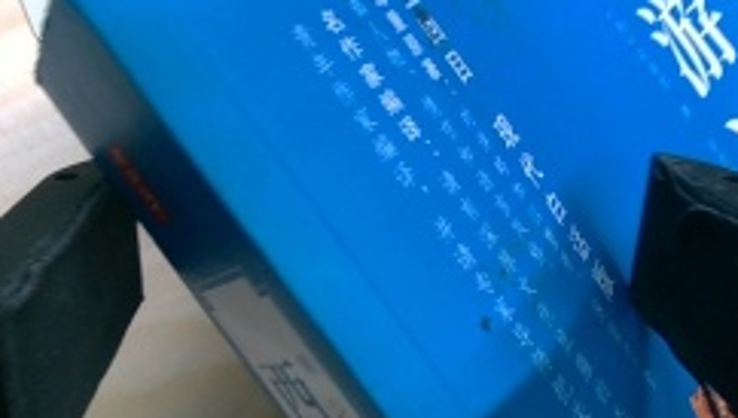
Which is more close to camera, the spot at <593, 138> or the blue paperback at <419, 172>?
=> The blue paperback at <419, 172> is closer.
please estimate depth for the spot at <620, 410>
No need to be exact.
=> Its depth is about 4 inches.
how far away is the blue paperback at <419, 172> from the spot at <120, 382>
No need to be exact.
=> ~5 inches
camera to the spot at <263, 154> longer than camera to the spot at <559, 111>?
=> No
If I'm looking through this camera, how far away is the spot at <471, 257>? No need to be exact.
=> It's about 4 inches away.
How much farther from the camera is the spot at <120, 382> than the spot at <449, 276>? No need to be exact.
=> About 3 inches further away.
